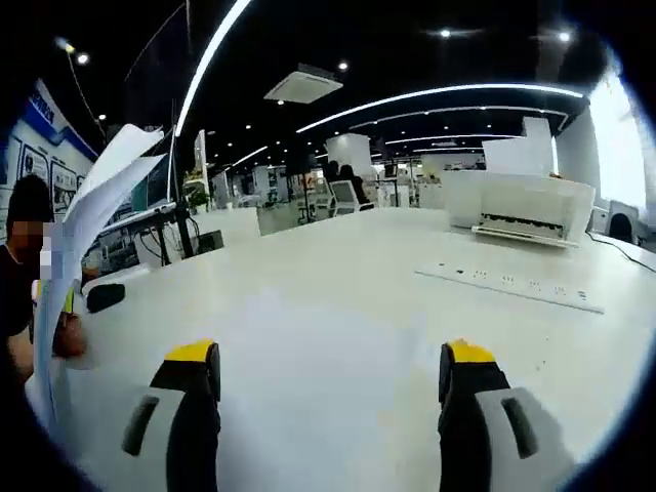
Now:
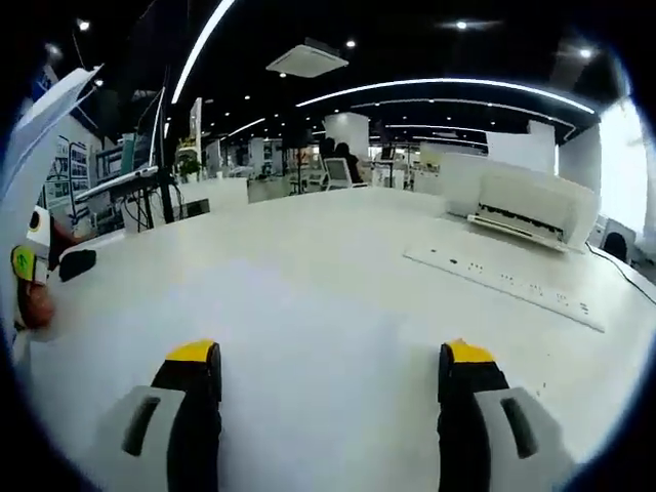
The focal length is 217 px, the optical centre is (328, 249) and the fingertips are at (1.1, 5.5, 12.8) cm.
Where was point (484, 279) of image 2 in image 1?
[489, 283]
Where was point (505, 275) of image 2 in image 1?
[507, 277]
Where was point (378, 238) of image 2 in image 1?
[391, 259]
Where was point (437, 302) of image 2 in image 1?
[446, 309]
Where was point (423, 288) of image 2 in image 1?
[434, 298]
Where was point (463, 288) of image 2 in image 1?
[471, 295]
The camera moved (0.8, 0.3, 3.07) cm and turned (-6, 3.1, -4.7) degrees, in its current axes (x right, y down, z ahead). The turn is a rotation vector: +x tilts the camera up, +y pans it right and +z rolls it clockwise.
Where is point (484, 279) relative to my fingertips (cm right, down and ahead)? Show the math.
Match in image 1: (489, 283)
Lens distortion: too large to triangulate
Depth ≈ 18.8 cm
Right of the camera ≈ 16.8 cm
Down from the camera ≈ 3.3 cm
From the fingertips = (right, down, depth) − fingertips = (16.8, 3.3, 18.8) − (1.1, 5.5, 12.8) = (15.7, -2.2, 6.0) cm
Between the fingers? no
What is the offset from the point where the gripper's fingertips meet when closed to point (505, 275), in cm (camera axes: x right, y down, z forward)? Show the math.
Match in image 1: (507, 277)
Lens distortion: too large to triangulate
Depth ≈ 19.1 cm
Right of the camera ≈ 20.9 cm
Down from the camera ≈ 3.1 cm
From the fingertips = (right, down, depth) − fingertips = (20.9, 3.1, 19.1) − (1.1, 5.5, 12.8) = (19.8, -2.4, 6.3) cm
Between the fingers? no
